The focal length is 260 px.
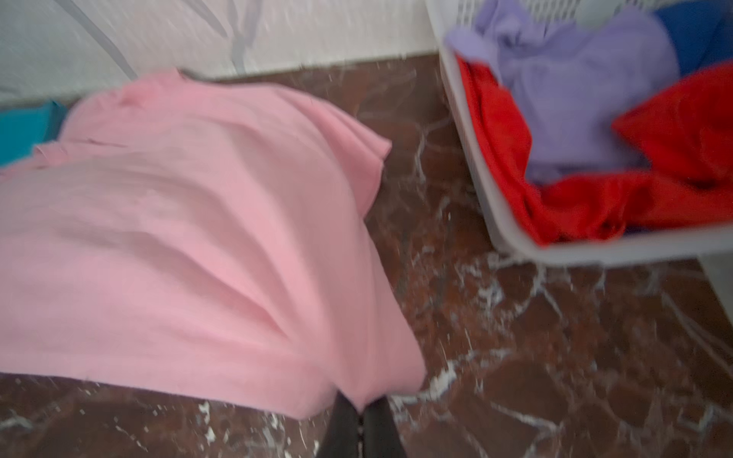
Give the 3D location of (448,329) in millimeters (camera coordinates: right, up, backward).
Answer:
(96, -98, -271)

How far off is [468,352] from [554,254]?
13.0 cm

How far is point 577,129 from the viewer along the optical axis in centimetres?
25.5

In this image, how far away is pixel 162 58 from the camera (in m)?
0.45

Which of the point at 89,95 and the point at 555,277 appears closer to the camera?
the point at 555,277

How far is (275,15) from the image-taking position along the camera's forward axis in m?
0.40

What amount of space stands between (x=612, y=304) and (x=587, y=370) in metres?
0.07

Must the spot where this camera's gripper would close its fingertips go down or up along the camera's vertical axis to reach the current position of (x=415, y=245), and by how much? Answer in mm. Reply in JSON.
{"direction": "up", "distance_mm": 33}

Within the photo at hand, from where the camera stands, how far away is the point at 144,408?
270 millimetres

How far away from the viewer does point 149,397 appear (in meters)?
0.27

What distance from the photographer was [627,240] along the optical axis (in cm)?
17.9

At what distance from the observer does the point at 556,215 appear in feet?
0.58

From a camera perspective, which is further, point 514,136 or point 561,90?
point 561,90

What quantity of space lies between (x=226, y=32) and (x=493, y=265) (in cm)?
51.6

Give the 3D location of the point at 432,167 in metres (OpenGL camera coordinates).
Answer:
(0.100, 0.078, -0.344)

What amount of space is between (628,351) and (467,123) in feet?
0.85

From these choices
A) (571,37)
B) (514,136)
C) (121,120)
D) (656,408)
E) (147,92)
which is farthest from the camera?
(147,92)

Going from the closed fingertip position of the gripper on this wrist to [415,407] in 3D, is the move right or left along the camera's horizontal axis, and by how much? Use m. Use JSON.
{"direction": "right", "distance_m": 0.057}

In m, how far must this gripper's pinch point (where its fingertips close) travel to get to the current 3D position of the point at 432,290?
0.21

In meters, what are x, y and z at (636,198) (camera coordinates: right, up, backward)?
(0.192, 0.021, -0.177)

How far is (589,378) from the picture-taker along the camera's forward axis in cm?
24.5

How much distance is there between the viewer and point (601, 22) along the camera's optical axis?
341 millimetres

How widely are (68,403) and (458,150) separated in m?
0.54

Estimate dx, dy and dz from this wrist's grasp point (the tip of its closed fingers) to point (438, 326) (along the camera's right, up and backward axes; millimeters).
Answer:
(87, -45, -179)

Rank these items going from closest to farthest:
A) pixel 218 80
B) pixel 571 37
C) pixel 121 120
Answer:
pixel 571 37, pixel 121 120, pixel 218 80

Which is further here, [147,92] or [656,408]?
[147,92]

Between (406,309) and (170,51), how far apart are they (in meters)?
0.55
